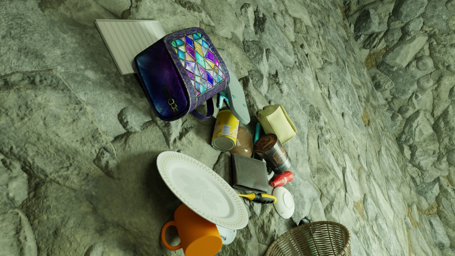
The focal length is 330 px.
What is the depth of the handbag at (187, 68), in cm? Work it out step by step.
Opposite edges: (164, 36), (205, 119)
True size ~ 23.3 cm
Apparent size = sqrt((205 - 164)**2 + (119 - 36)**2) = 93 px
Depth = focal length * true size / apparent size = 330 * 23.3 / 93 = 82.7 cm
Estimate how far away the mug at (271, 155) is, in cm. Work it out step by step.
Opposite edges: (261, 136), (283, 172)
True size ~ 13.1 cm
Apparent size = sqrt((283 - 261)**2 + (172 - 136)**2) = 42 px
Depth = focal length * true size / apparent size = 330 * 13.1 / 42 = 102.9 cm
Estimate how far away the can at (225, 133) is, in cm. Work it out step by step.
Opposite edges: (230, 109), (221, 151)
True size ~ 11.8 cm
Apparent size = sqrt((230 - 221)**2 + (151 - 109)**2) = 43 px
Depth = focal length * true size / apparent size = 330 * 11.8 / 43 = 90.6 cm
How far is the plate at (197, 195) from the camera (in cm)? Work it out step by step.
Opposite edges: (159, 154), (246, 225)
True size ~ 24.7 cm
Apparent size = sqrt((246 - 159)**2 + (225 - 154)**2) = 112 px
Depth = focal length * true size / apparent size = 330 * 24.7 / 112 = 72.8 cm
